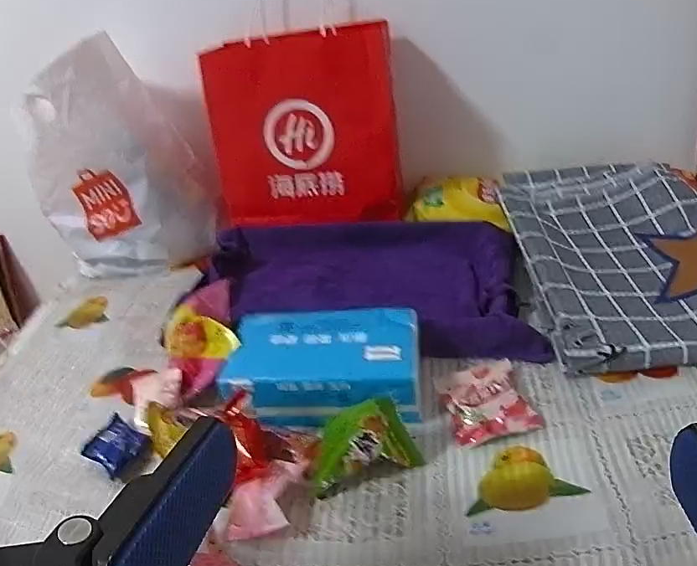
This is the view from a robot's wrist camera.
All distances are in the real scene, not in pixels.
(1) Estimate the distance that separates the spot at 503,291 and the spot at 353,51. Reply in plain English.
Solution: distance from the spot at 503,291 to the spot at 353,51 is roughly 304 mm
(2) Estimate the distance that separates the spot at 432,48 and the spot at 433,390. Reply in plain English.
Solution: distance from the spot at 432,48 to the spot at 433,390 is roughly 442 mm
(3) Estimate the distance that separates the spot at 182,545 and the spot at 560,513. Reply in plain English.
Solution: distance from the spot at 182,545 to the spot at 560,513 is roughly 287 mm
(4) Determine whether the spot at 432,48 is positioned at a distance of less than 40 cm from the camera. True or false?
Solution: False.
